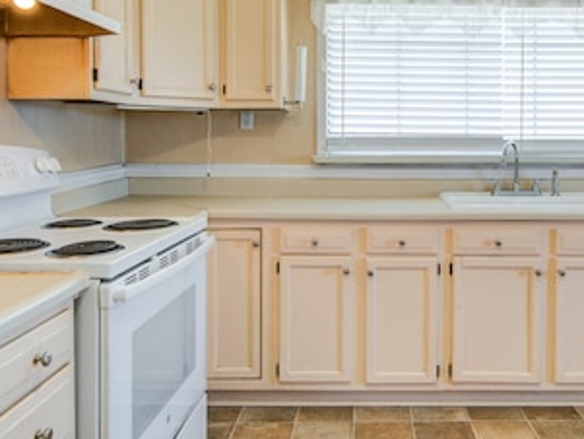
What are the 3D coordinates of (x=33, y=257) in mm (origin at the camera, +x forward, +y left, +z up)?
(1567, 671, -84)

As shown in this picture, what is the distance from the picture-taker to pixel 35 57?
82.0 inches

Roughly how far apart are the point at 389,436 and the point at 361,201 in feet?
3.42

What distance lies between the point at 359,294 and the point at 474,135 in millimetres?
1085

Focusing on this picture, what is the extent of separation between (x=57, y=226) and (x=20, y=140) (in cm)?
41

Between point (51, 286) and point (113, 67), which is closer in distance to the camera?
point (51, 286)

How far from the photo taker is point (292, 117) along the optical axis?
2.84 meters

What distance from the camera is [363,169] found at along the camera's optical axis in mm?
2816

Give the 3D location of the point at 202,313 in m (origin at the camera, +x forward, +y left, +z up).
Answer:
(2.15, 0.32, -0.34)

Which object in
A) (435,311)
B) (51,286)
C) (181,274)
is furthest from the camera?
(435,311)

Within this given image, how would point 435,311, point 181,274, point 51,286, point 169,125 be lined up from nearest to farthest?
point 51,286
point 181,274
point 435,311
point 169,125

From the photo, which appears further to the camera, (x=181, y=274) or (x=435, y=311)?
(x=435, y=311)

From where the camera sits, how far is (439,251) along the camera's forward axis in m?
2.28

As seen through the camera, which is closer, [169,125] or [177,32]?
[177,32]

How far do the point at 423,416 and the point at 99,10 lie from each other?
2.16 m

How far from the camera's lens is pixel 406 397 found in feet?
8.09

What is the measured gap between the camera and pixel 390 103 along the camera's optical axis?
274 cm

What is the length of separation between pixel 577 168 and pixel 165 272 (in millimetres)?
2181

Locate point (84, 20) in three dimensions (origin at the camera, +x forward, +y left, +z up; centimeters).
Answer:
(175, 66, 66)

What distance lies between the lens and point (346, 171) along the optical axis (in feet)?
9.30

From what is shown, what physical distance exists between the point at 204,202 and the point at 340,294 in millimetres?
807

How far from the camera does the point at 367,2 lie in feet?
8.66

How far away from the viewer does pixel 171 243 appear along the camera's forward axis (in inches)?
73.2
